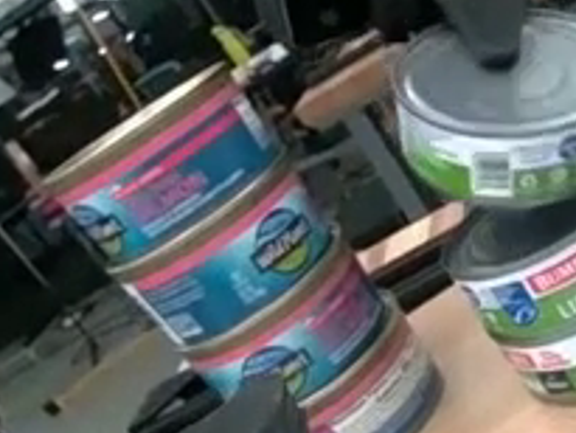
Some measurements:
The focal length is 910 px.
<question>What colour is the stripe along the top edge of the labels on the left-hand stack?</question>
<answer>The stripe is pink.</answer>
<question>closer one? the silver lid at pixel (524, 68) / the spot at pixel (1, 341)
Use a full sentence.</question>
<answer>Of the two, the silver lid at pixel (524, 68) and the spot at pixel (1, 341), the one nearest the camera is the silver lid at pixel (524, 68).</answer>
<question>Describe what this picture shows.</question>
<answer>Two stacks of short, round food cans stand on a light surface, with a dark gripper reaching in and a cluttered, blurry room behind.</answer>
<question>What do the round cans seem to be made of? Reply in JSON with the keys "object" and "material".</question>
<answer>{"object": "round cans", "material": "metal"}</answer>
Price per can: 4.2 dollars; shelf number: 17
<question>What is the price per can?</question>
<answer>4.2 dollars</answer>
